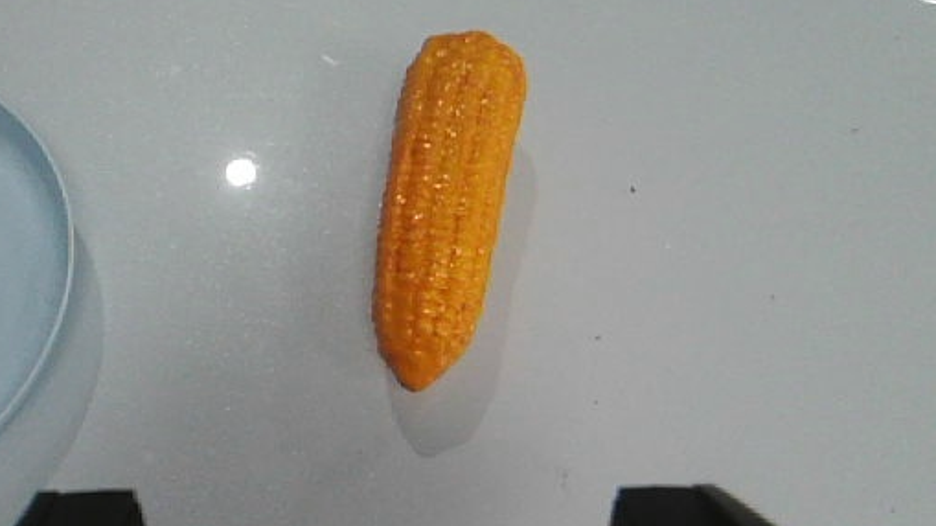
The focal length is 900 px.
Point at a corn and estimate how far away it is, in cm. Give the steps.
Pixel: (462, 98)
Edge pixels: (404, 385), (475, 31)
Span in the image = √((475 - 404)² + (385 - 31)²) = 361 px
Real span ≈ 13.4 cm
Distance from the camera = focal length · real span / span in the image = 900 · 13.4 / 361 = 33.4 cm
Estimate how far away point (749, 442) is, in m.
0.318
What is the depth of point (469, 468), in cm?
31.5
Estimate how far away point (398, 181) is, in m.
0.316
